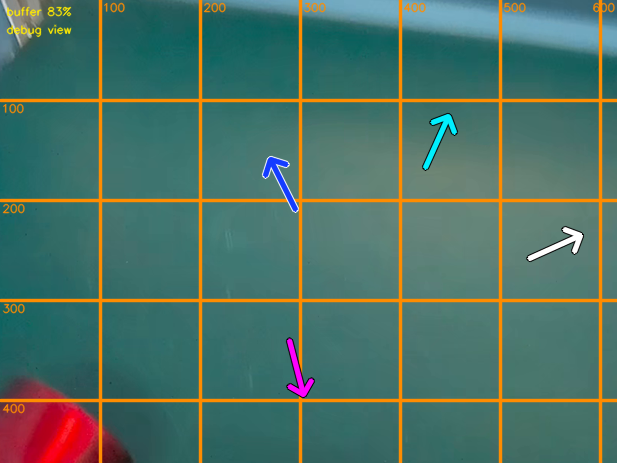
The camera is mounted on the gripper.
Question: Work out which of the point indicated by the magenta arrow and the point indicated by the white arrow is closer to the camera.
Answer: point indicated by the magenta arrow

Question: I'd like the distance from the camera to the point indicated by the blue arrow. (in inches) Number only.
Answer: 12.1

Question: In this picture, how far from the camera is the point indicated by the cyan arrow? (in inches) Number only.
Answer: 13.5

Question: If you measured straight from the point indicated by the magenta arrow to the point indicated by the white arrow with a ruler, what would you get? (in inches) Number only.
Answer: 6.7

